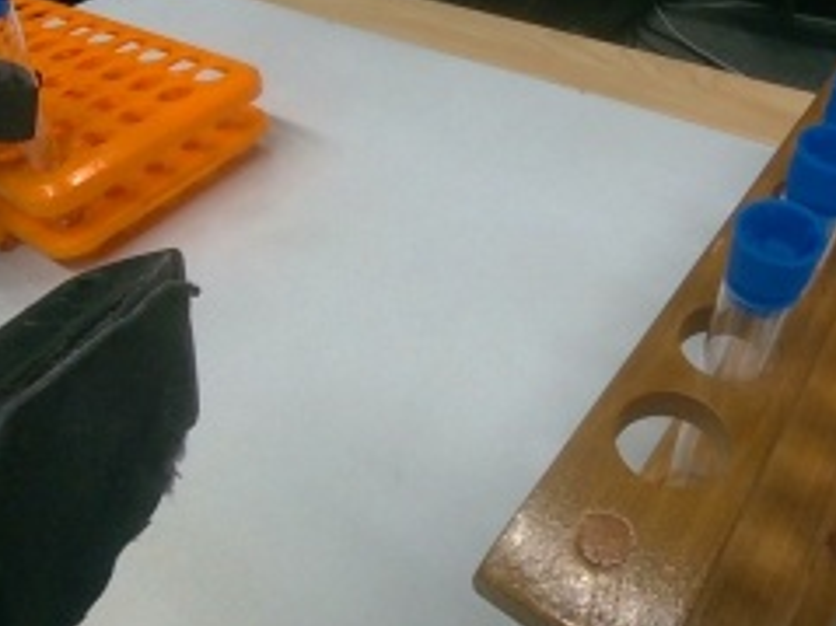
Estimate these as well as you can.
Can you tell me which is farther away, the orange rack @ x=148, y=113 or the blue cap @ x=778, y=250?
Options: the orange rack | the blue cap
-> the orange rack
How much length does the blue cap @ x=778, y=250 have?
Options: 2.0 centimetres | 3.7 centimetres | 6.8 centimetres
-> 2.0 centimetres
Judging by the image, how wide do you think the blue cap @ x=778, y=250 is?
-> 1.4 centimetres
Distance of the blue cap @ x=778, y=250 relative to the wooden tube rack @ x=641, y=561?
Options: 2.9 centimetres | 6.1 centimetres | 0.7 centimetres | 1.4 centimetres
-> 6.1 centimetres
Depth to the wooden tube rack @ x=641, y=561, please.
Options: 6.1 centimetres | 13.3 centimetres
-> 13.3 centimetres
